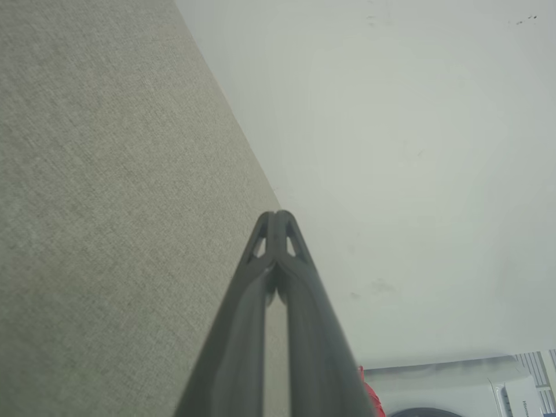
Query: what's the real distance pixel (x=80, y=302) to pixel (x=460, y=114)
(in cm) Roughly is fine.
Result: roughly 69 centimeters
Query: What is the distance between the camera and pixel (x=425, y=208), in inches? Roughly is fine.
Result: roughly 28 inches
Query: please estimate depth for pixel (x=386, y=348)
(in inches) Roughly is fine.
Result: roughly 41 inches
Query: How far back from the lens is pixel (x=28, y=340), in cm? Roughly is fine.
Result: roughly 12 centimeters
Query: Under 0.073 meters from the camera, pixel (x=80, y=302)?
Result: no
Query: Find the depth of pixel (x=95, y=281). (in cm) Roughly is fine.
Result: roughly 16 centimeters
